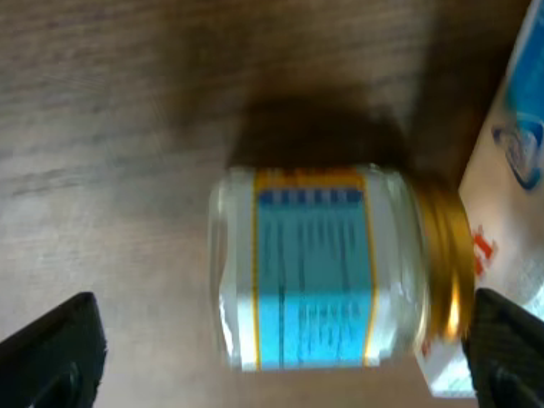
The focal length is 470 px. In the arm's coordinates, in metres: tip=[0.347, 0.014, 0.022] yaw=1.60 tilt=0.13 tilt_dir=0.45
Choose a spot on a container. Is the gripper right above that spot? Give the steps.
Container: pixel (342, 277)
Where the gripper would land: (285, 315)
Gap right in the image ≈ 0.010 m
Gap up in the image ≈ 0.016 m
Image right, in the arm's axes = (cos(yaw), sin(yaw)) = (cos(1.60), sin(1.60)) = (-0.029, 1.000)
Image up, in the arm's axes = (-sin(yaw), cos(yaw)) = (-1.000, -0.029)
Move = gap right × image right + gap up × image up = 0.010 × (-0.029, 1.000) + 0.016 × (-1.000, -0.029) = (-0.016, 0.010) m
Target = tip + move = (0.347, 0.014) + (-0.016, 0.010) = (0.331, 0.024) m
Length of the move = √((-0.016)² + 0.010²) = 0.019 m
Lined up (within 0.02 m)? 0.019 < 0.02, so yes
